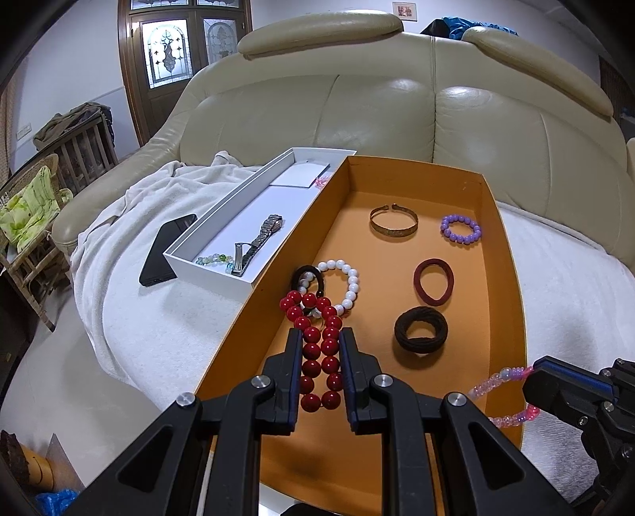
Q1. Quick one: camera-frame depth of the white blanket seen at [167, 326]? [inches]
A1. 9.2 in or so.

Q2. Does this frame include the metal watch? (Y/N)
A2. Y

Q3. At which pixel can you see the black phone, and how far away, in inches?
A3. [156, 262], 11.3 in

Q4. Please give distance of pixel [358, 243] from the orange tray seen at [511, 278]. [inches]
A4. Roughly 6.7 in.

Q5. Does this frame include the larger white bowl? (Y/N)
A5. N

